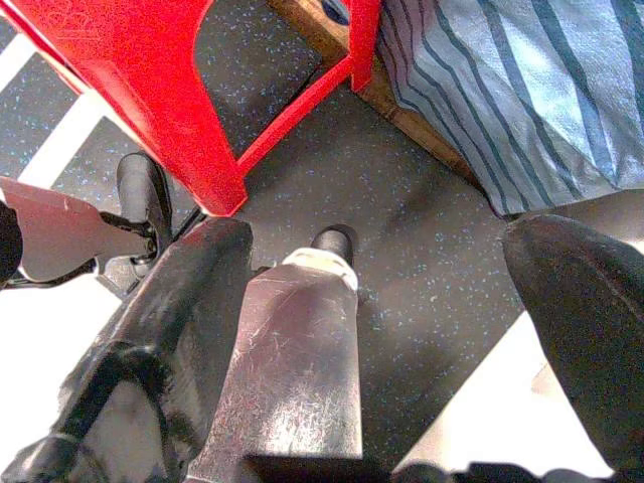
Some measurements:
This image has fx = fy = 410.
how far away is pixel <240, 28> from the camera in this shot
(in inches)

Maybe 25.1 inches.

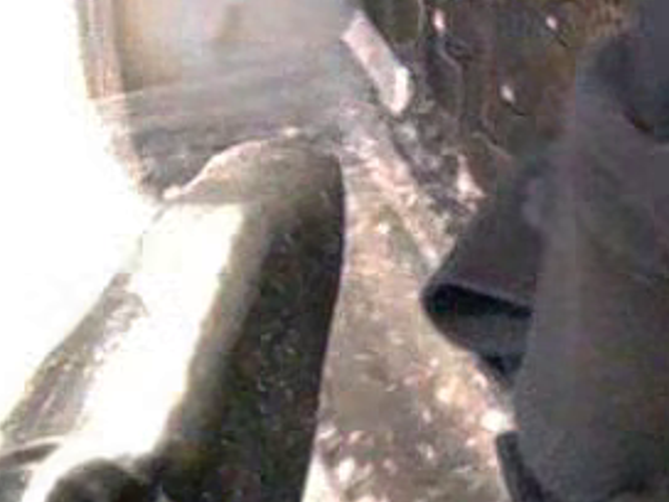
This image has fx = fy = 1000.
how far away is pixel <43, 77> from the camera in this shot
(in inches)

Maybe 8.3 inches.

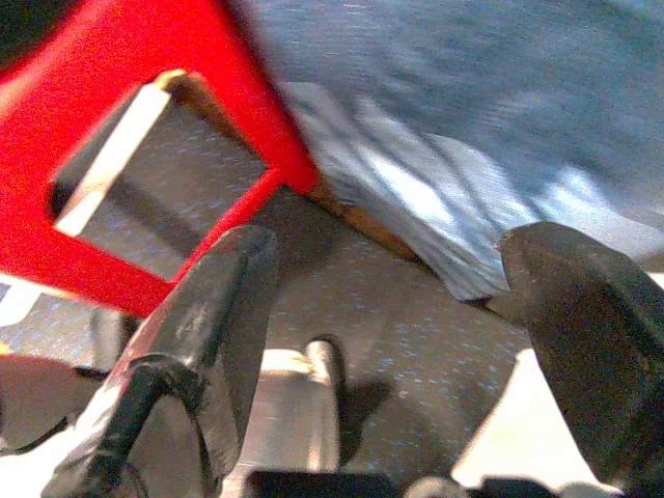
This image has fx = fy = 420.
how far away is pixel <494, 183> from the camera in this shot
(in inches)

Maybe 8.5 inches.

